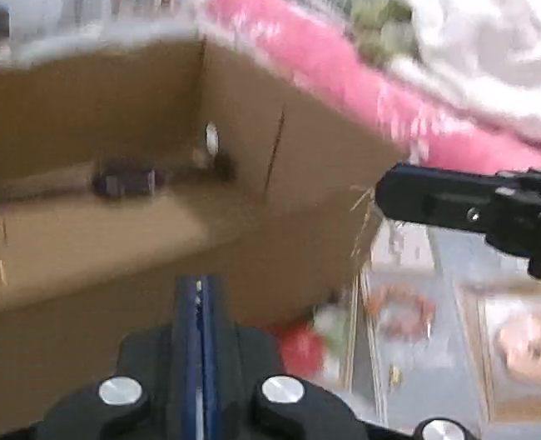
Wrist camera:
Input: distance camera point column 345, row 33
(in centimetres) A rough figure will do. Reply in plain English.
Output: In camera coordinates, point column 345, row 33 has a depth of 79 centimetres.
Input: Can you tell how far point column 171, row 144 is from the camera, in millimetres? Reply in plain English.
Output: Along the camera's viewing axis, point column 171, row 144 is 465 millimetres out.
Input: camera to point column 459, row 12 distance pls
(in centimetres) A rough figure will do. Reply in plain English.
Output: In this image, the depth of point column 459, row 12 is roughly 65 centimetres.
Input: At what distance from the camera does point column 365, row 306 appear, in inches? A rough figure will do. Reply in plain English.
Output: The distance from the camera to point column 365, row 306 is 14 inches.
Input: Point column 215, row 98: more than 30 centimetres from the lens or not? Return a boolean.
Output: True
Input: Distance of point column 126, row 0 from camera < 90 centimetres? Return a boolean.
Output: False
